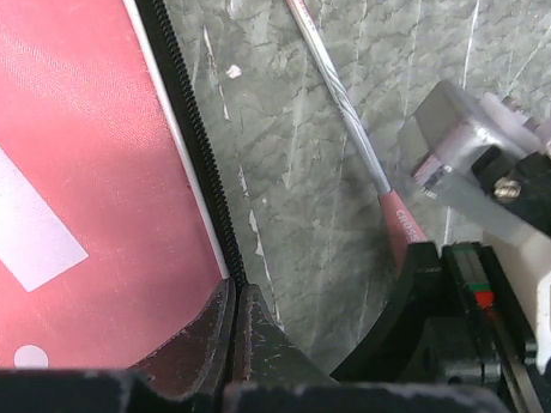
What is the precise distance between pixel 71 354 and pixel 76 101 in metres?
0.11

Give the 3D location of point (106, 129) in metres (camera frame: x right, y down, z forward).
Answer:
(-0.070, -0.031, 0.193)

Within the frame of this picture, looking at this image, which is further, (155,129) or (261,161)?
(261,161)

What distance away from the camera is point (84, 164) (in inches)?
7.57

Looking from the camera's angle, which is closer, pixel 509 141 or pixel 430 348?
pixel 509 141

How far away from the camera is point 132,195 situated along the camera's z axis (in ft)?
0.65

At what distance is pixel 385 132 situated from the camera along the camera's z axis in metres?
0.26

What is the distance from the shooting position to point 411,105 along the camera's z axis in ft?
0.86

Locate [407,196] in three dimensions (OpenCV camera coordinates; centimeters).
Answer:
(7.4, -0.5, 26.6)

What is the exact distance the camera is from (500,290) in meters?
0.15

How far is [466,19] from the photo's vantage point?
274 mm

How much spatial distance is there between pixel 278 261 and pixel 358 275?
50 millimetres

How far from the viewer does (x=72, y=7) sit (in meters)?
0.18

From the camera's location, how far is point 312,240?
0.794ft

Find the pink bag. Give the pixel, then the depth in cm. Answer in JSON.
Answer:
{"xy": [12, 127], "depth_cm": 18.4}

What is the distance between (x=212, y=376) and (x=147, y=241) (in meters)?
0.14

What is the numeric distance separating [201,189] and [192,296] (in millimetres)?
48

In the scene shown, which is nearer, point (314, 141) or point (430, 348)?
point (430, 348)
